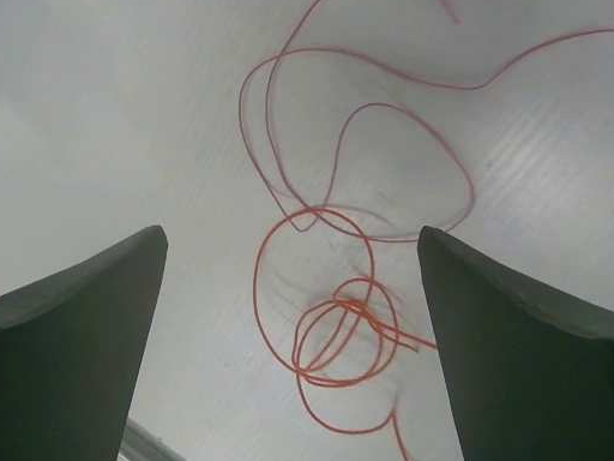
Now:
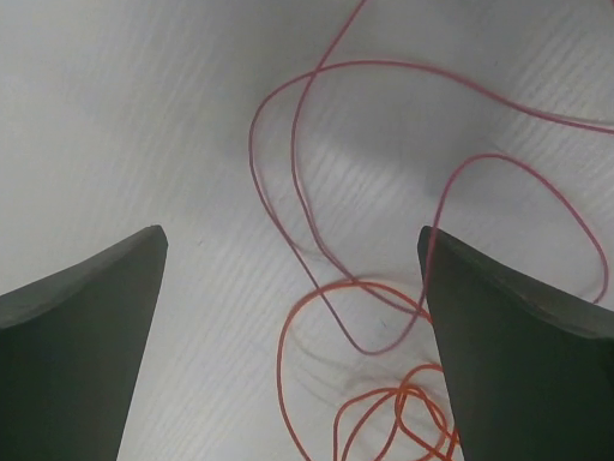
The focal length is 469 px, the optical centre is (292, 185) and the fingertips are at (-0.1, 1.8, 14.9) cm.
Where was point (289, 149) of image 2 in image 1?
[264, 112]
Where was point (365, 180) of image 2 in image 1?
[314, 131]
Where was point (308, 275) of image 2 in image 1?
[279, 206]
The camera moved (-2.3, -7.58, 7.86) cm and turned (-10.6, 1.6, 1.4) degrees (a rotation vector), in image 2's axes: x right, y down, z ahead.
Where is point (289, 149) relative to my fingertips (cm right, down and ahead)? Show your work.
In image 1: (264, 112)
Lens distortion: small
Without the rotation = (264, 112) rotated by (10.6, -1.6, -1.4) degrees = (246, 20)
Parallax in y = 20 - 149 = -129 px
Pixels from centre = 20 - 185 = -165 px
Depth = (focal length * move down - pixels from centre * move ahead) / parallax = (469 * (-7.58) - (-165) * 7.86) / (-129) = (-3555.02 - (-1296.9)) / (-129) = -2258.12 / (-129) = 17.5 cm
Right of the camera = (x - centre x) * depth / focal length = (289 - 292) * 17.5 / 469 = -0.1 cm
Down from the camera = (y - centre y) * depth / focal length = (149 - 185) * 17.5 / 469 = -1.3 cm
From the fingertips = (right, down, depth) - fingertips = (-0.1, -1.3, 17.5) - (-0.1, 1.8, 14.9) = (0.0, -3.1, 2.6) cm
Between the fingers? no
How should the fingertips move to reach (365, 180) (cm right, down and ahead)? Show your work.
In image 1: (314, 131)
Lens distortion: small
Without the rotation = (314, 131) rotated by (10.6, -1.6, -1.4) degrees = (299, 40)
Parallax in y = 40 - 180 = -140 px
Pixels from centre = 40 - 185 = -145 px
Depth = (focal length * move down - pixels from centre * move ahead) / parallax = (469 * (-7.58) - (-145) * 7.86) / (-140) = (-3555.02 - (-1139.7)) / (-140) = -2415.32 / (-140) = 17.3 cm
Right of the camera = (x - centre x) * depth / focal length = (365 - 292) * 17.3 / 469 = 2.7 cm
Down from the camera = (y - centre y) * depth / focal length = (180 - 185) * 17.3 / 469 = -0.2 cm
From the fingertips = (right, down, depth) - fingertips = (2.7, -0.2, 17.3) - (-0.1, 1.8, 14.9) = (2.8, -2.0, 2.4) cm
Between the fingers? no
